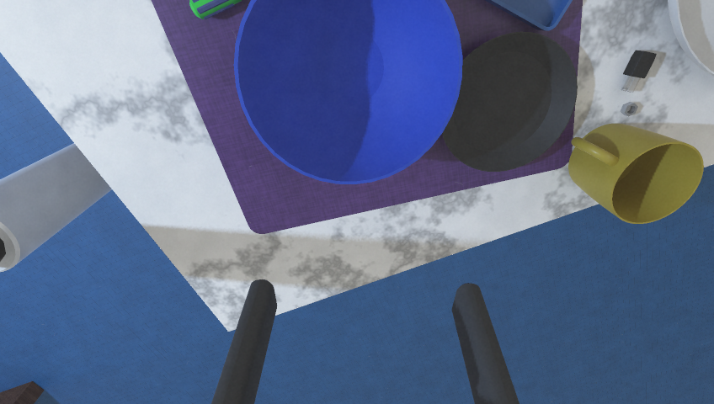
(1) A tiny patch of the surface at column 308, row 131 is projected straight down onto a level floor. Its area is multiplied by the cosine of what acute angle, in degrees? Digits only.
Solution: 52
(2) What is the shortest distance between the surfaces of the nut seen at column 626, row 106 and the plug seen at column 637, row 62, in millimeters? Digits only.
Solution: 14
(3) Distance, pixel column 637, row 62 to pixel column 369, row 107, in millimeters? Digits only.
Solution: 274
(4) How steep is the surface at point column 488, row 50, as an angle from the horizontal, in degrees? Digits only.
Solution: 38
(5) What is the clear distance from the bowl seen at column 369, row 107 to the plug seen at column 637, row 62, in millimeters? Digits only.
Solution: 208
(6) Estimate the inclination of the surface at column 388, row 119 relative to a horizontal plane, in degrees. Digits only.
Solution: 45
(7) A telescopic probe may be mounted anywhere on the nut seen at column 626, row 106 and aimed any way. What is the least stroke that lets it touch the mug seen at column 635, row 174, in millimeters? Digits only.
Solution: 9
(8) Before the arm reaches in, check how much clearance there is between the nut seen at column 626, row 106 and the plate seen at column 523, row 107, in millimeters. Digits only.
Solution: 68
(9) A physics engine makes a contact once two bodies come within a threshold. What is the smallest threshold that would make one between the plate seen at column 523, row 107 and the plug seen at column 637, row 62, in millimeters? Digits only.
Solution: 56
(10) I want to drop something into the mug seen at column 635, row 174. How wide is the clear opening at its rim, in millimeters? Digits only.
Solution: 85
